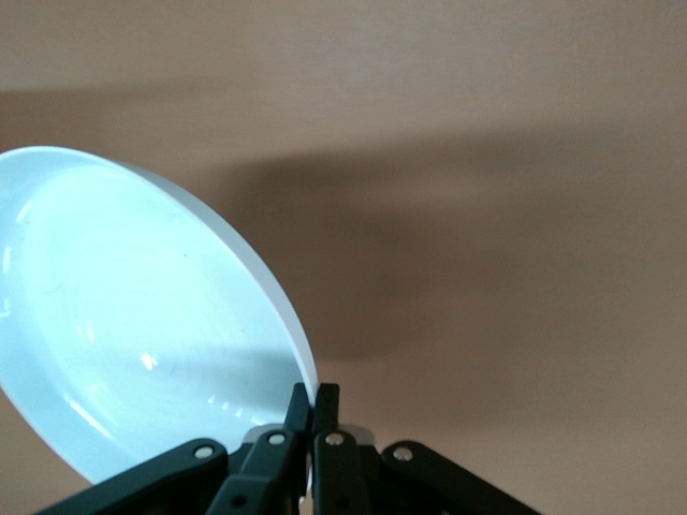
Estimate the real-world distance between the plate near column 130, row 311 and the spot at pixel column 106, row 232. (Unit: centimetres) Just the number. If something is missing from the image, reply "none". Answer: 3.7
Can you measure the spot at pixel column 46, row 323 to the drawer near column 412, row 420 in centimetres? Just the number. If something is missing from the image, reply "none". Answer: none
